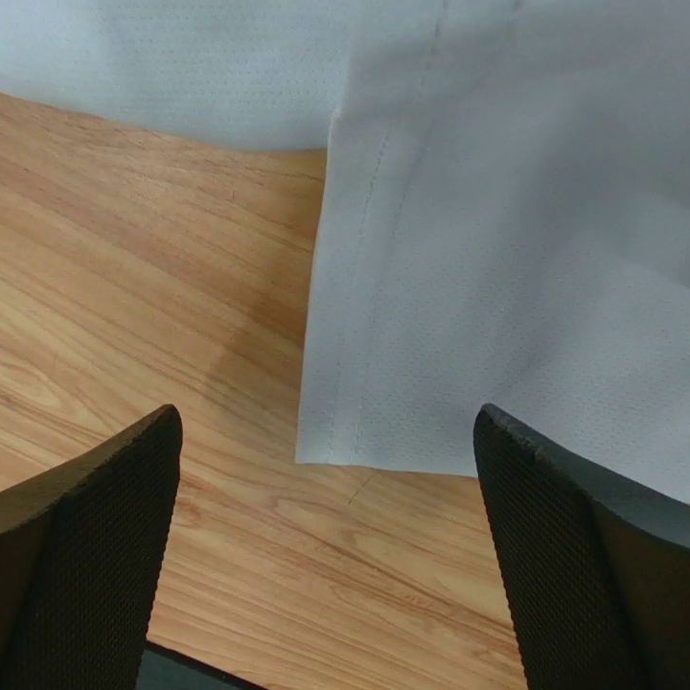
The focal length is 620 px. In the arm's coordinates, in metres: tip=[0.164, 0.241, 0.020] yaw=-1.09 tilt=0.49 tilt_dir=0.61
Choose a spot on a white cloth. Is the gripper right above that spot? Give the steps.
White cloth: pixel (637, 233)
Where the gripper would land: (335, 391)
Error right in the picture ≈ 0.068 m
Error up in the picture ≈ 0.042 m
Picture right, in the arm's axes = (cos(yaw), sin(yaw)) = (cos(-1.09), sin(-1.09)) = (0.462, -0.887)
Picture up, in the arm's axes = (-sin(yaw), cos(yaw)) = (0.887, 0.462)
Move = error right · picture right + error up · picture up = 0.068 · (0.462, -0.887) + 0.042 · (0.887, 0.462) = (0.069, -0.041) m
New position = tip + move = (0.164, 0.241) + (0.069, -0.041) = (0.233, 0.200) m
Distance to move = √(0.069² + (-0.041)²) = 0.080 m
Lined up (within 0.02 m)? 0.080 ≥ 0.02, so no
